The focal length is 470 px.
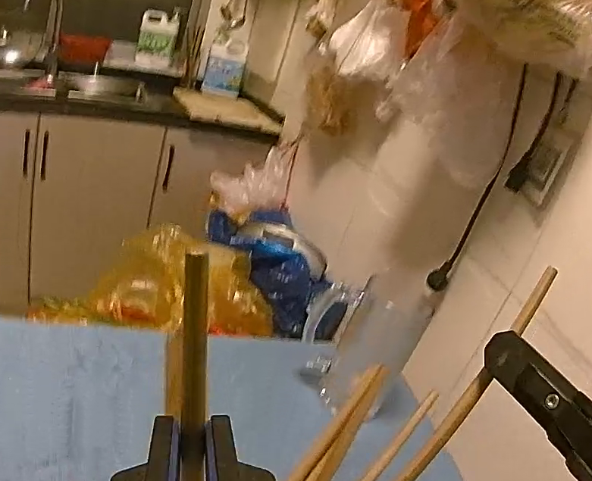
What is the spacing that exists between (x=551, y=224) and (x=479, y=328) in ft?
0.626

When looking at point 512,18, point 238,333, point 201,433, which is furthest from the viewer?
point 238,333

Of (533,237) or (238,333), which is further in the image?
(238,333)

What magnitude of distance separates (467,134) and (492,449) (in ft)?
1.440

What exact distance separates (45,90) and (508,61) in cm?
116.5

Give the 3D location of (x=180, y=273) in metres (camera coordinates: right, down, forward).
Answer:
(-0.179, 0.051, 0.711)

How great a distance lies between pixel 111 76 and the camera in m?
1.570

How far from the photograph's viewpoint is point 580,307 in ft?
1.672

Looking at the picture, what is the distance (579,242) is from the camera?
0.524 metres

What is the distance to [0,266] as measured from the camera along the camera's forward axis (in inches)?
49.69

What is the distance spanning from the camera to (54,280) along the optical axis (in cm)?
135.9

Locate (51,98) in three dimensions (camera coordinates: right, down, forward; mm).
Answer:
(-640, -413, 1115)

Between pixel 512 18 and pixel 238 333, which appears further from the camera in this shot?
pixel 238 333

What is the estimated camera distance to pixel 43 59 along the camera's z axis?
1439mm

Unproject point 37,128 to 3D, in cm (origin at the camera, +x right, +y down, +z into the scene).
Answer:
(-69.1, -33.5, 112.5)

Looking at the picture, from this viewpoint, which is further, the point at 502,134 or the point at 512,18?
the point at 502,134

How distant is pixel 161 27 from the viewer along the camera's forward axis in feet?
5.307

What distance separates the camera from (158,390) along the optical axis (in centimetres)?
43.2

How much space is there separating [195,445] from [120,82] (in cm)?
157.8

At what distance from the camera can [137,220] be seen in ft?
4.490

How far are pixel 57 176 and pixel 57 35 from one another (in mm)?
636

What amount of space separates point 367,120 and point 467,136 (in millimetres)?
392

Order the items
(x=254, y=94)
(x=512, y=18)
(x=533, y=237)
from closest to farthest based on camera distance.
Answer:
1. (x=512, y=18)
2. (x=533, y=237)
3. (x=254, y=94)
